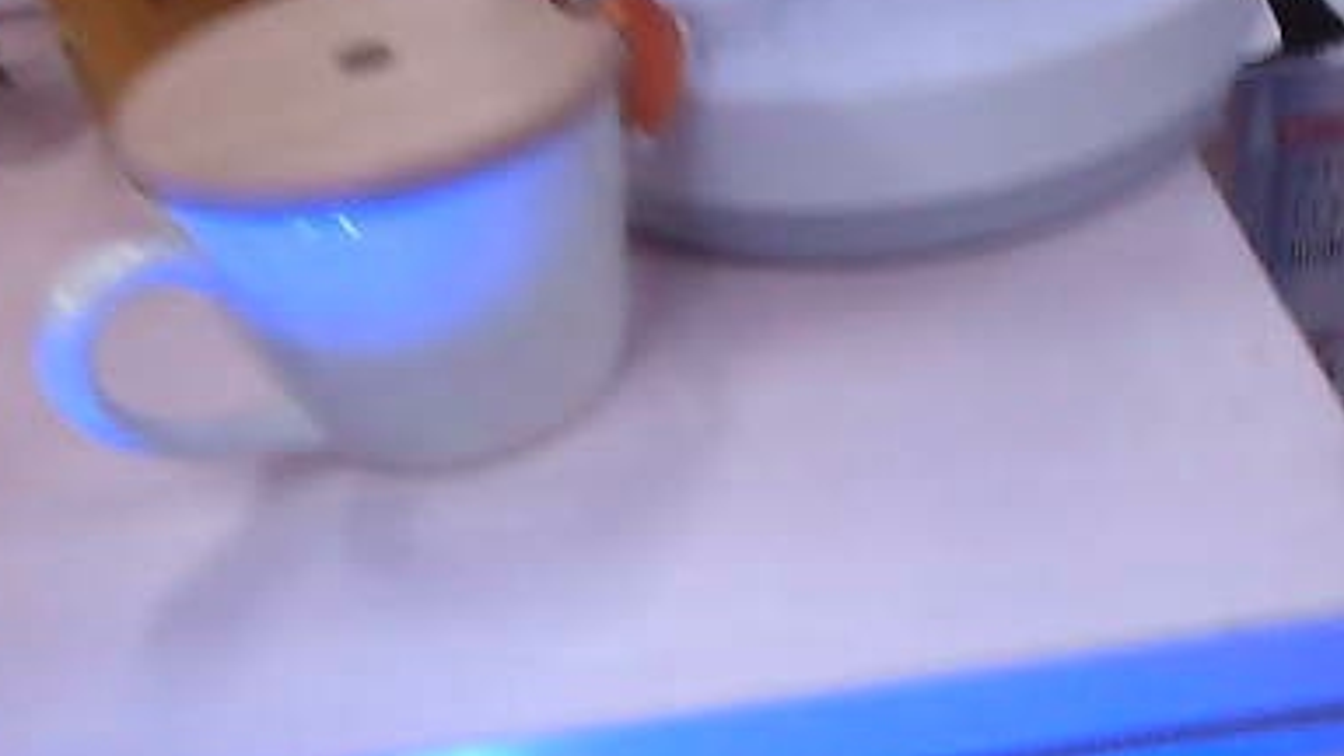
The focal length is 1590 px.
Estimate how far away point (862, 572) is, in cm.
31.6
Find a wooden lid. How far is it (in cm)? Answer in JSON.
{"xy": [379, 82], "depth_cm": 32.2}
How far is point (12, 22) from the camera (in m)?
0.598
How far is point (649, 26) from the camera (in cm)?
34.9
